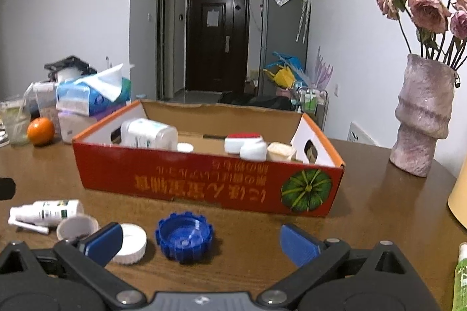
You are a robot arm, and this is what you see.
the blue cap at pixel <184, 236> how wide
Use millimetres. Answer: approximately 51 millimetres
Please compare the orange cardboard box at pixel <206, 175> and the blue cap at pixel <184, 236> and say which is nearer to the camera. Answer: the blue cap
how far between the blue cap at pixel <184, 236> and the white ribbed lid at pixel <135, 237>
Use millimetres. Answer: approximately 47 millimetres
